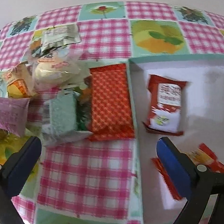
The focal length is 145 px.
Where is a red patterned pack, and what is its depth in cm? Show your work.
Location: (110, 104)
Endpoints: (91, 104), (130, 100)
Size in the image = √((130 - 91)² + (104 - 100)²) = 39 px
Physical size ≈ 5.3 cm
Distance from the camera = focal length × physical size / size in the image = 145 × 5.3 / 39 = 19.7 cm
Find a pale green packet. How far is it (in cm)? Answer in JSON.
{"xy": [61, 115], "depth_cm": 18.2}
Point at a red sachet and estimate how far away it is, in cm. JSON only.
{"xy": [165, 104], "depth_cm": 16.3}
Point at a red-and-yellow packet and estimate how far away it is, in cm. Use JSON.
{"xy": [205, 158], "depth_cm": 10.3}
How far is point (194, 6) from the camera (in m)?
0.290
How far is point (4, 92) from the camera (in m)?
0.260
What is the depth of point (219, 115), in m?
0.159
